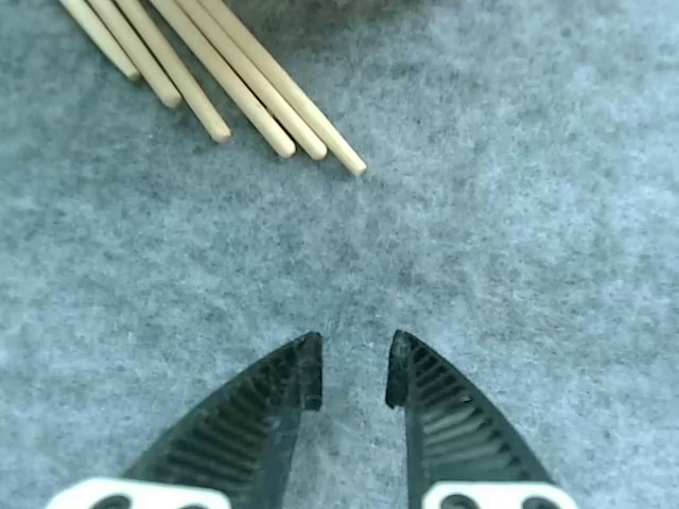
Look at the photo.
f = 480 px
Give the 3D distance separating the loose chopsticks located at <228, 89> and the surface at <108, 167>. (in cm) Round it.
My estimate is 4 cm.
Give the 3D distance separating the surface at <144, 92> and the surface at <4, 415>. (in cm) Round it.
My estimate is 10 cm.
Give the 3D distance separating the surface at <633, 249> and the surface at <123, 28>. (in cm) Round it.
My estimate is 17 cm.
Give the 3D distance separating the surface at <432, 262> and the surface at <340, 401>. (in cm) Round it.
My estimate is 5 cm.
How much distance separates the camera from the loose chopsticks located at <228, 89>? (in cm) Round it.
That's 14 cm.
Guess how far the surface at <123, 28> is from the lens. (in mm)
Depth: 144 mm.
